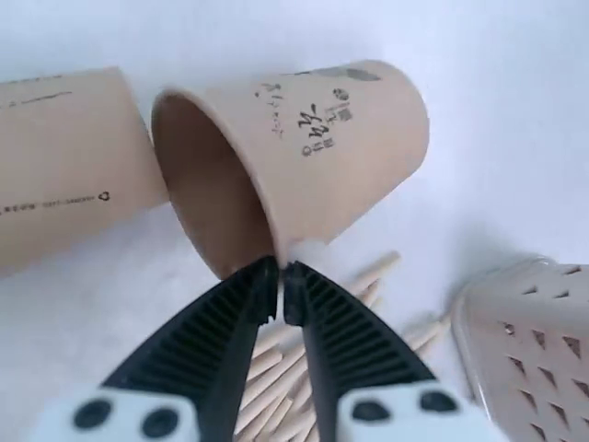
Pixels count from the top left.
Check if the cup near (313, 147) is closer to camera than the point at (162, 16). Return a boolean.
True
